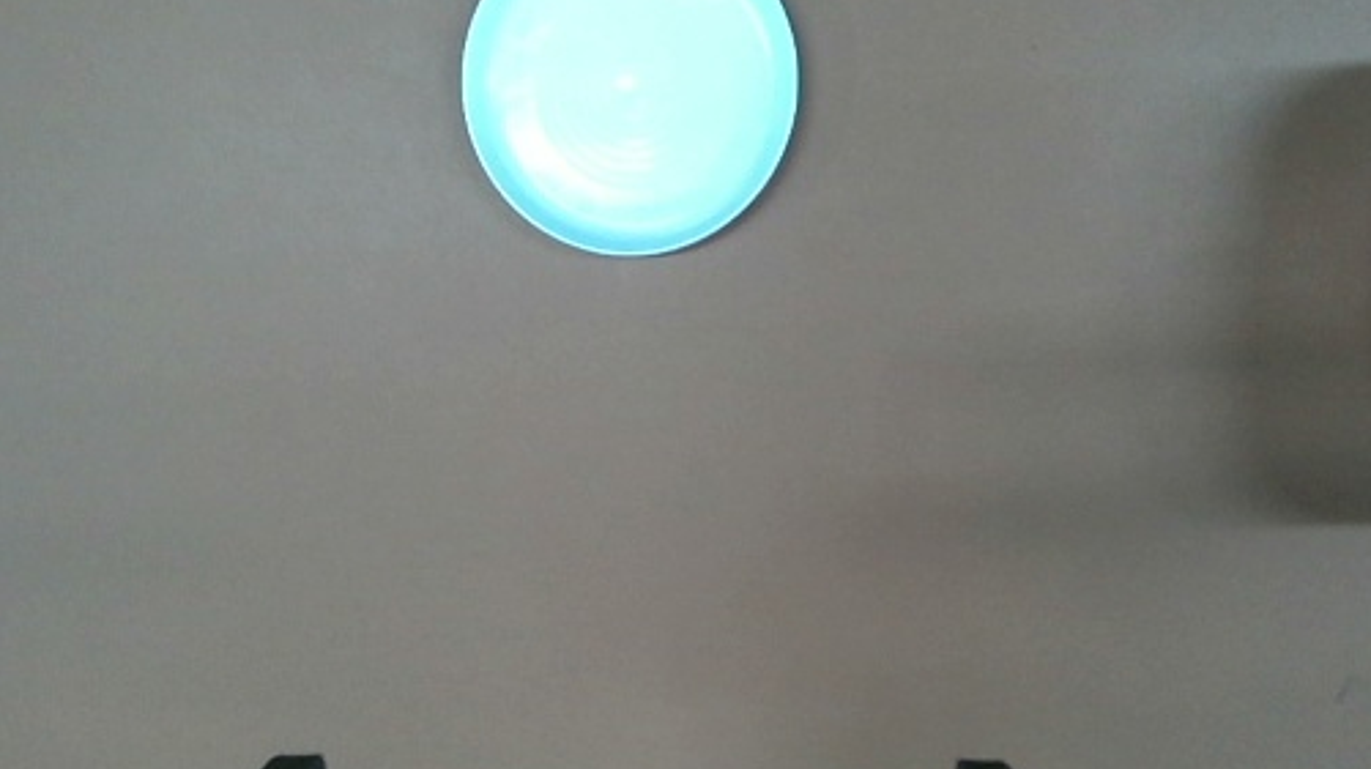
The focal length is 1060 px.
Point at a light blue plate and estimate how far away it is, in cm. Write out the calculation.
Location: (628, 67)
Opposite edges: (463, 82), (797, 82)
Size in the image = 797 - 463 = 334 px
Physical size ≈ 18.4 cm
Distance = focal length × physical size / size in the image = 1060 × 18.4 / 334 = 58.4 cm
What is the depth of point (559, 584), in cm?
64.7
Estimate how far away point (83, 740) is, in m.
0.686
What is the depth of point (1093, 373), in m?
0.605
